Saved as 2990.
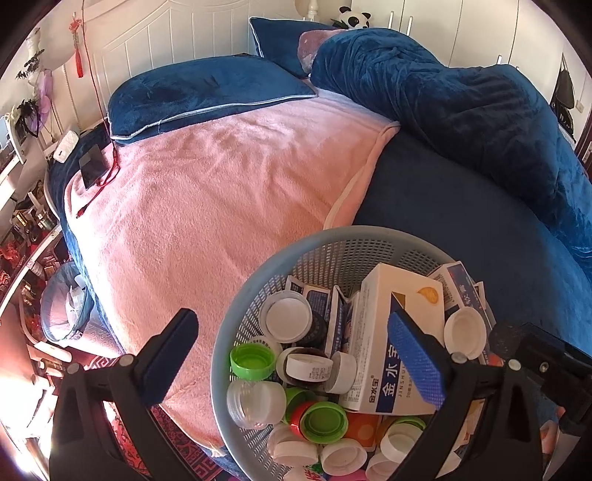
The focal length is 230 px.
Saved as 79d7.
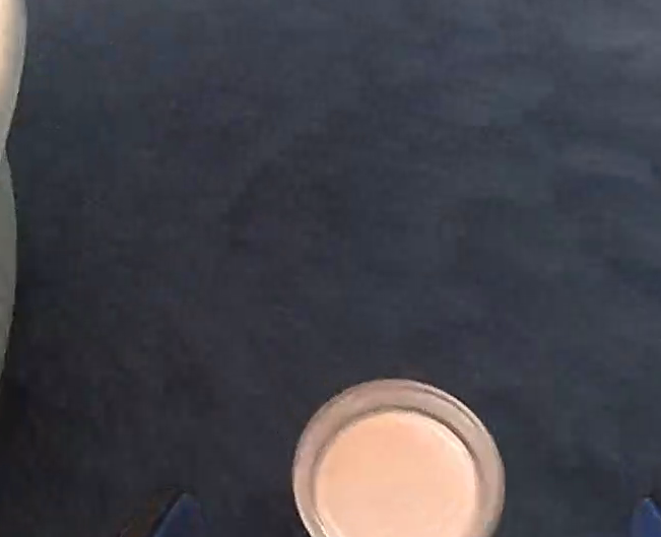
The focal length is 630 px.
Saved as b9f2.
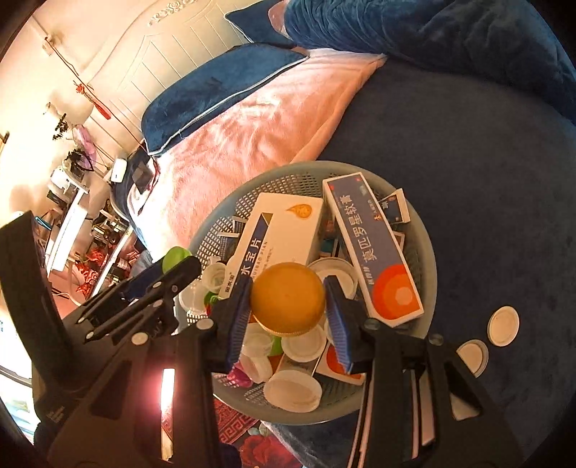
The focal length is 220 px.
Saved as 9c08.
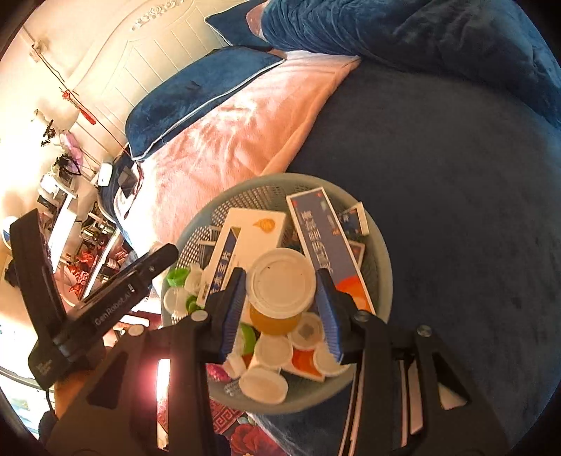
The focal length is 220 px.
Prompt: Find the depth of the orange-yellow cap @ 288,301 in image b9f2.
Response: I'd estimate 105 mm.

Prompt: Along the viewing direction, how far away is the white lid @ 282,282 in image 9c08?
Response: Looks like 113 mm.

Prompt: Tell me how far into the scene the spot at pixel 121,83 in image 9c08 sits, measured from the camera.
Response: It's 414 mm away.

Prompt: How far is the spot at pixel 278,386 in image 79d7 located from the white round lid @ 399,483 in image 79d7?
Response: Around 37 mm, point to point.

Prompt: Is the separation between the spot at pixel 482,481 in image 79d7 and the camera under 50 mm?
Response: no

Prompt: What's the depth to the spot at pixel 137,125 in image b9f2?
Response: Roughly 609 mm.

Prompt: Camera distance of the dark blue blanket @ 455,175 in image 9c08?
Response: About 213 mm from the camera.

